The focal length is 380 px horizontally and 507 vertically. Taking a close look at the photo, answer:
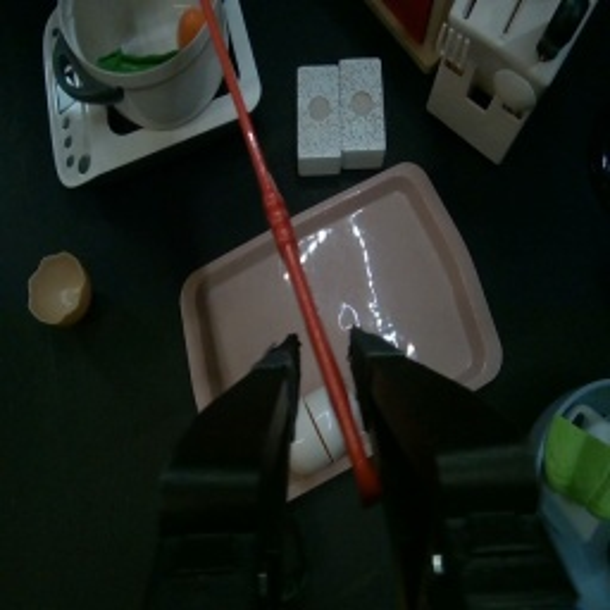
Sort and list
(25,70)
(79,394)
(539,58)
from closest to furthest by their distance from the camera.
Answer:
1. (539,58)
2. (79,394)
3. (25,70)

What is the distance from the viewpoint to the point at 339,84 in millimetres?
350

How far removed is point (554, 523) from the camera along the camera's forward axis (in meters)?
0.248

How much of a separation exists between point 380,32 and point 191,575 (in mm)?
433

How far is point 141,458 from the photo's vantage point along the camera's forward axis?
298 mm

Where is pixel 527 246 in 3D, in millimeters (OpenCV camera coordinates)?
(198, -39, 328)

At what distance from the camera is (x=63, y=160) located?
34.1 cm

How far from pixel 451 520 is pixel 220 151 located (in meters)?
0.351

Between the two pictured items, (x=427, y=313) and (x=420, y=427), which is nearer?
(x=420, y=427)

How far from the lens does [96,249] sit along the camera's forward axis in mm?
349

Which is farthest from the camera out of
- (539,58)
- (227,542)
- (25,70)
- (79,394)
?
(25,70)

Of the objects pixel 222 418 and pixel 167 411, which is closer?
pixel 222 418

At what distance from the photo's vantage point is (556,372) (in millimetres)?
298

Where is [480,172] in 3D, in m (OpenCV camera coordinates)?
(0.165, -0.094, 0.349)

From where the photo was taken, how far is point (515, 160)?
1.150ft

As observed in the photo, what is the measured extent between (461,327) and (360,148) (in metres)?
0.144

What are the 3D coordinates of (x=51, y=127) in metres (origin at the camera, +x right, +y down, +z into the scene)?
(-0.240, -0.127, 0.352)

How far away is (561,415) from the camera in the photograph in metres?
0.233

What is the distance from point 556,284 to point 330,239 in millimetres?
196

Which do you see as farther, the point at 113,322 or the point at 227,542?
the point at 113,322

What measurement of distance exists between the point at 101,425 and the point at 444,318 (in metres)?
0.292

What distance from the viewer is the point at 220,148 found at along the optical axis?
0.370 metres

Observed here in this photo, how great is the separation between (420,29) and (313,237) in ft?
0.595
